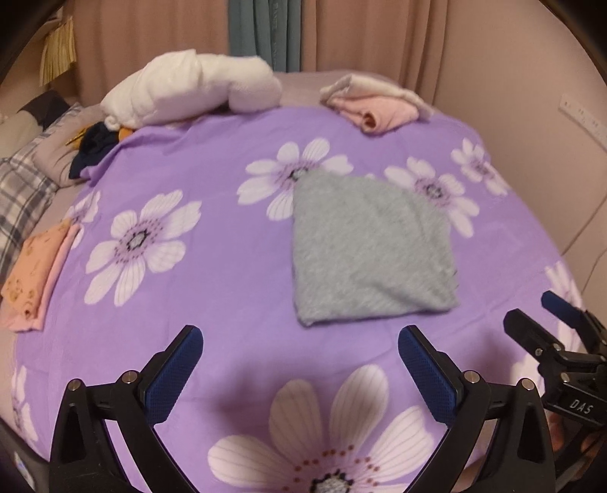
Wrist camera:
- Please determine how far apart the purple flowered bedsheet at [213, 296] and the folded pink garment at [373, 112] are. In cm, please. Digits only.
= 53.0
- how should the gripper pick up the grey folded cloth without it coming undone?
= Grip all the folded layers together at one edge and lift slowly.
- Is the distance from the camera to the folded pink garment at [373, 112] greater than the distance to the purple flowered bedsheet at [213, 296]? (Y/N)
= Y
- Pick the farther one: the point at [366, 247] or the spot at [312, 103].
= spot at [312, 103]
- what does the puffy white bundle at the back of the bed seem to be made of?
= It looks like soft, padded fabric.
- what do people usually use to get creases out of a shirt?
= An iron or steamer
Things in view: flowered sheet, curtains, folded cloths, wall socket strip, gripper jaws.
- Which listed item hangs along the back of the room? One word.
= Curtains
